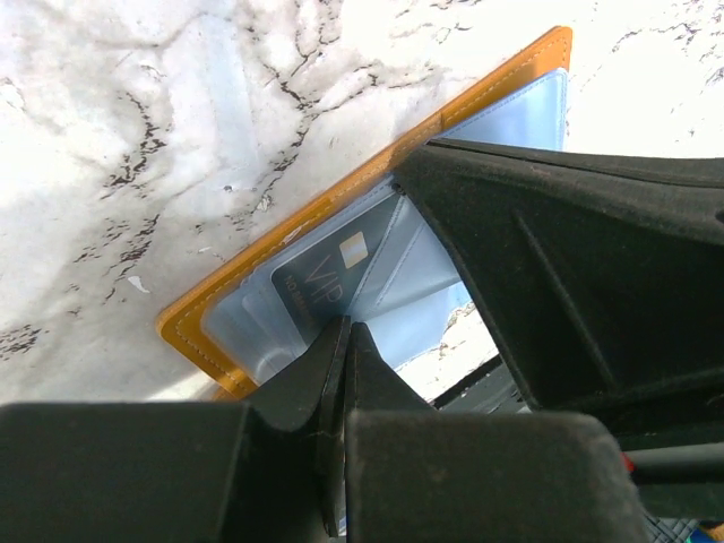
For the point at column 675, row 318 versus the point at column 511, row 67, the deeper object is the point at column 511, row 67.
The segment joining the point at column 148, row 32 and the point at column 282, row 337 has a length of 9.1 centimeters.
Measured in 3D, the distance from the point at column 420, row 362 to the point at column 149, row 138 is 17.6 centimeters.
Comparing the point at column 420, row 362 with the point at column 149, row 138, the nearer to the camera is the point at column 149, row 138.
